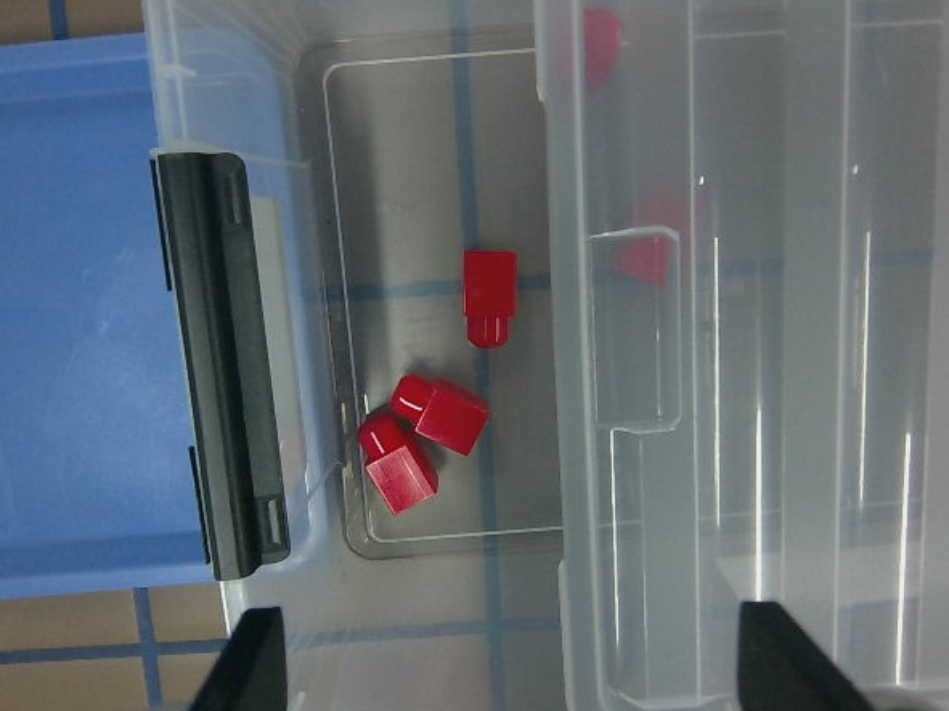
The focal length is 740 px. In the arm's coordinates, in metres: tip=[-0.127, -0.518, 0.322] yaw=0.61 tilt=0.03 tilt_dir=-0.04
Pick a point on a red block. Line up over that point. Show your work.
Red block: pixel (400, 469)
Spot straight below the gripper: (461, 379)
Offset right in the picture ~ -0.039 m
Offset up in the picture ~ -0.049 m
Picture right, in the arm's axes = (cos(yaw), sin(yaw)) = (cos(0.61), sin(0.61)) = (0.820, 0.573)
Picture up, in the arm's axes = (-sin(yaw), cos(yaw)) = (-0.573, 0.820)
Move = offset right * picture right + offset up * picture up = -0.039 * (0.820, 0.573) + (-0.049) * (-0.573, 0.820) = (-0.004, -0.063) m
Target = tip + move = (-0.127, -0.518) + (-0.004, -0.063) = (-0.131, -0.581) m
Length of the move = sqrt((-0.004)**2 + (-0.063)**2) = 0.063 m
Lined up to begin with (within 0.02 m)? 0.063 >= 0.02, so no
